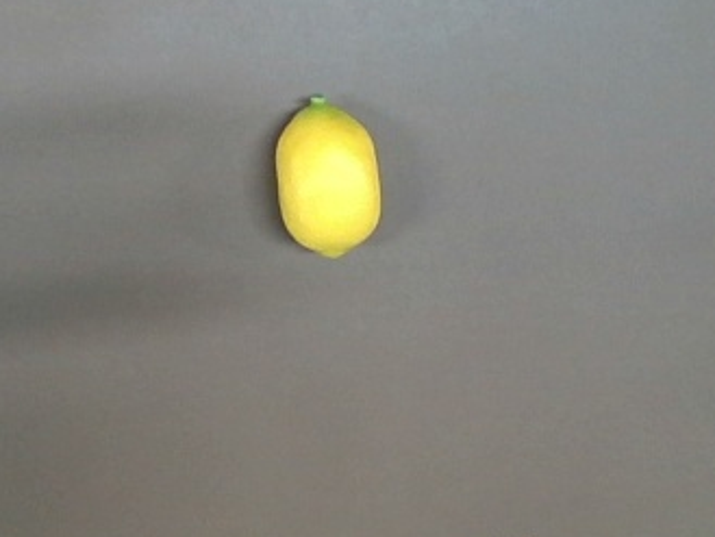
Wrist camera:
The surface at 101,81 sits 48.7 centimeters from the camera.
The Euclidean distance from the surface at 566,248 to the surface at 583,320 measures 5.1 centimeters.
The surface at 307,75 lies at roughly 50.1 centimeters from the camera.
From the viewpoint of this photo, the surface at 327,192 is 46.4 centimeters away.
